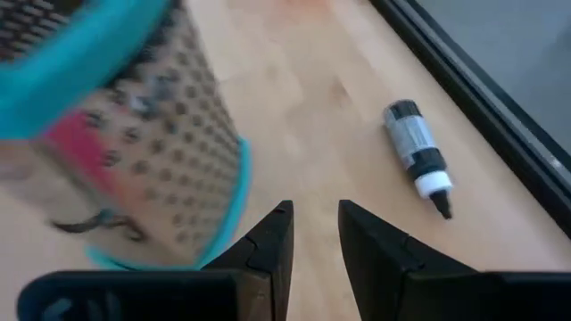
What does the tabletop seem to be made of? It seems to be made of light-coloured wood or a wood-look material.
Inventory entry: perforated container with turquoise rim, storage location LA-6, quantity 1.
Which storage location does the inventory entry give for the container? LA-6
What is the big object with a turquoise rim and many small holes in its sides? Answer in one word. Basket
Horizontally speaking, is the small dark-and-white bottle near <417, 152> right of the tool tip? yes
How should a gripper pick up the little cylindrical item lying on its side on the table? Gently, around its middle
What forward distance along the gripper's axis separates the fingertips from the small dark-and-white bottle near <417, 152>? Use a full sentence. The approach depth from the fingertips to the small dark-and-white bottle near <417, 152> is about 6.0 inches.
